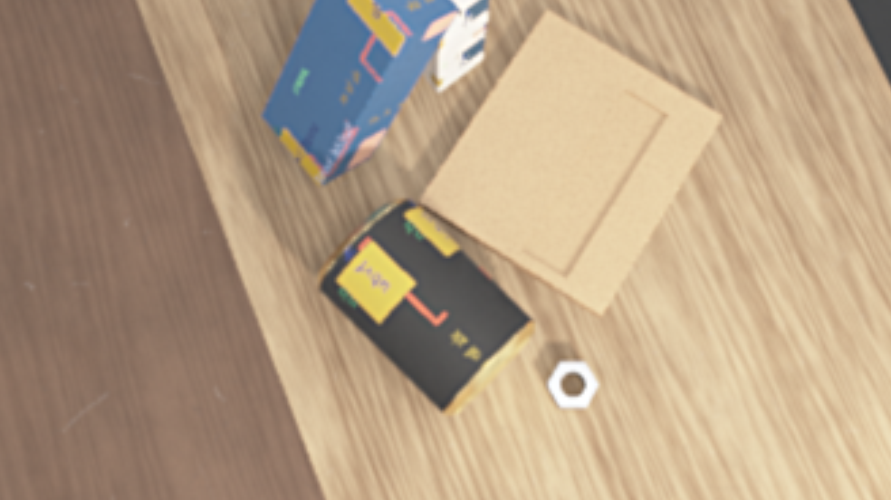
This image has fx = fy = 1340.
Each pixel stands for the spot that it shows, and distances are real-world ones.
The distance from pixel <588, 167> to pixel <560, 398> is 0.144 m.
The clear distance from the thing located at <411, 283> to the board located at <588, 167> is 0.014 m.
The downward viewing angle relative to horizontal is 78°.
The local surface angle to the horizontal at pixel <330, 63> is 64°.
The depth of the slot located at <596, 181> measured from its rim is 0.004 m.
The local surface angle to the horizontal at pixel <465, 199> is 0°.
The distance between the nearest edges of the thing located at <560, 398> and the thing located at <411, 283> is 0.024 m.
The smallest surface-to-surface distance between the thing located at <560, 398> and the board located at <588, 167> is 0.031 m.
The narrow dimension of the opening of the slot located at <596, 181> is 0.032 m.
